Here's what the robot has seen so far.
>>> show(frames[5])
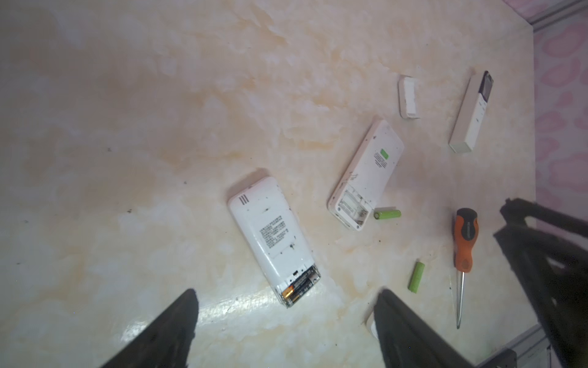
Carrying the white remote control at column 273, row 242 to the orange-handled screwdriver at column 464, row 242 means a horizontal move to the right in the frame.
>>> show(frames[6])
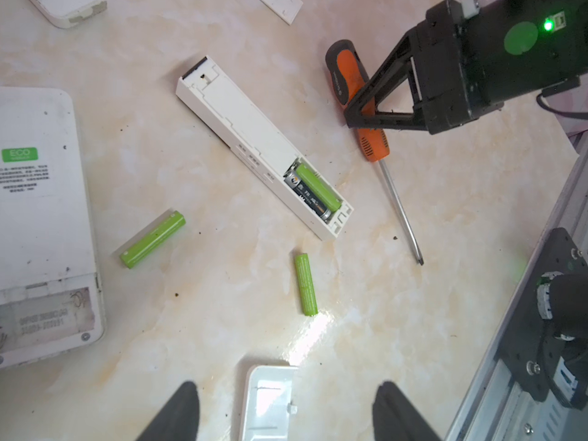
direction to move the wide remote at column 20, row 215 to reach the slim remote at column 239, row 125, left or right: right
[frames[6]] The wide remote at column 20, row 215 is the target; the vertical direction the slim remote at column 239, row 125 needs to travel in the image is down.
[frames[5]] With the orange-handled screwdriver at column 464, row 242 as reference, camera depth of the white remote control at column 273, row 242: closer.
